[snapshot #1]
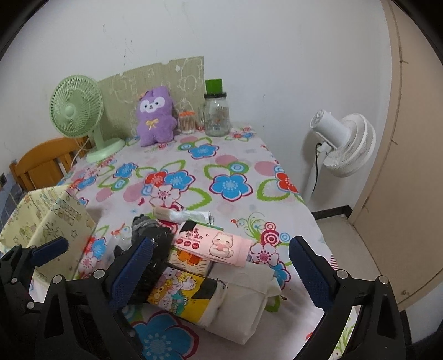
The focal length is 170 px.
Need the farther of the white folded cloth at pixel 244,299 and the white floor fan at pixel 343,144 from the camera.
The white floor fan.

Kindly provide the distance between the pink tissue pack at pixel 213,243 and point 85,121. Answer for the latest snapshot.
52.3 cm.

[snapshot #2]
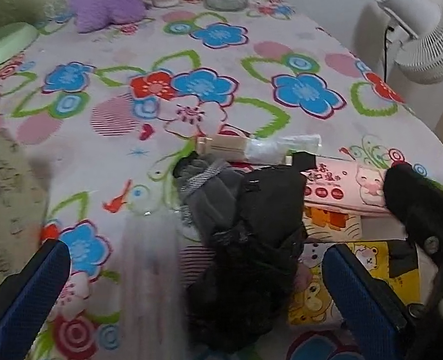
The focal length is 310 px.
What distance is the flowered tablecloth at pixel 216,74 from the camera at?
33.5 cm.

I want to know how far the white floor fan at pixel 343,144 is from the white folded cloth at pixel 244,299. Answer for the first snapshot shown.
65.1 cm.

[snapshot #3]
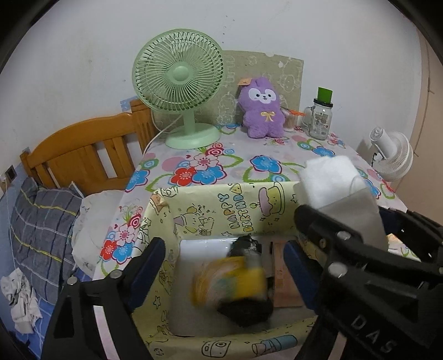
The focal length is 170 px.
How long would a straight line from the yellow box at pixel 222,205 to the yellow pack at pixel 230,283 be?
8.3 cm.

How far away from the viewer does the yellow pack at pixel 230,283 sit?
14.6 cm.

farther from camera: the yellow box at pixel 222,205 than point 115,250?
No.

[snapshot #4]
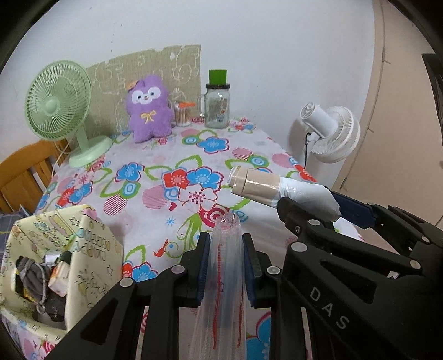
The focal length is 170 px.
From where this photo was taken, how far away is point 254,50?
46.3 cm.

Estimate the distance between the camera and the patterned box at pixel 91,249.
12.8 cm.

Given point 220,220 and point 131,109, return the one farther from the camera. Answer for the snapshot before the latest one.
Point 131,109.

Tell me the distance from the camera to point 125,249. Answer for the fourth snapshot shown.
21.2 cm.

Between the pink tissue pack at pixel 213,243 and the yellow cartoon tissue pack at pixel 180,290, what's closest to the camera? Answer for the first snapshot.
The yellow cartoon tissue pack.

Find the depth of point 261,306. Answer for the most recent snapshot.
6.2 cm.

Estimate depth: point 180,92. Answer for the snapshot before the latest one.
32.3 cm.

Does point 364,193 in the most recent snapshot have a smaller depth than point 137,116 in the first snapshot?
No.

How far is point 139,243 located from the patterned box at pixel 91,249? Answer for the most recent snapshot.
9.6 cm.

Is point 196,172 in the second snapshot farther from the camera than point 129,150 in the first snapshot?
No.

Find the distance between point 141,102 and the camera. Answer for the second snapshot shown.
29.7 cm.

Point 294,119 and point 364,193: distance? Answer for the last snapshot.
76.1 cm.

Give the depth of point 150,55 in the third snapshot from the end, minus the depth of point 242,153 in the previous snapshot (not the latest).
-6.3 cm.

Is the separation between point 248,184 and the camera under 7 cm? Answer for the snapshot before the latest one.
No.

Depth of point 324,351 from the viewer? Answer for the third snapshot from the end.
15.4 cm.

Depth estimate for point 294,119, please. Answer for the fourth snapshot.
73.2 cm.

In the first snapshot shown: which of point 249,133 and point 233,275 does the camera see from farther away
Point 249,133.

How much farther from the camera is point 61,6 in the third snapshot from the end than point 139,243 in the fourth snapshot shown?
27.3 cm.

